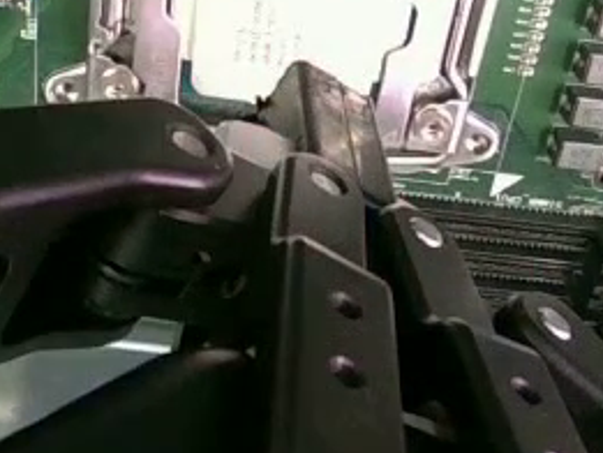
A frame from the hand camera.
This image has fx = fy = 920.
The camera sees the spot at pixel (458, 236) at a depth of 22.5 centimetres.
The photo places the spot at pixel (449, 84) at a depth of 20.2 centimetres.
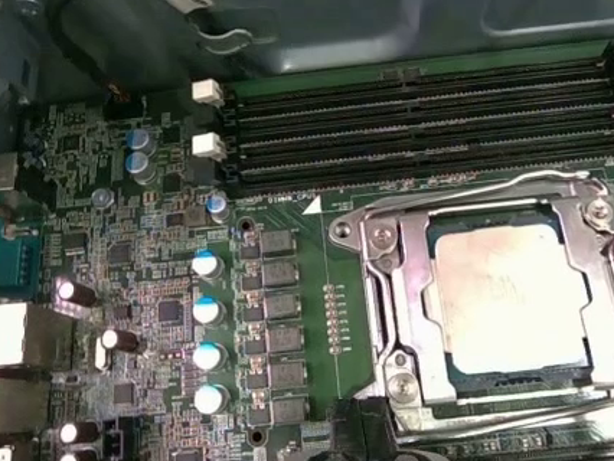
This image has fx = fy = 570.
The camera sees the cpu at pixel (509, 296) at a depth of 17.3 centimetres.
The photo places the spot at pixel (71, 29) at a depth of 17.6 centimetres.
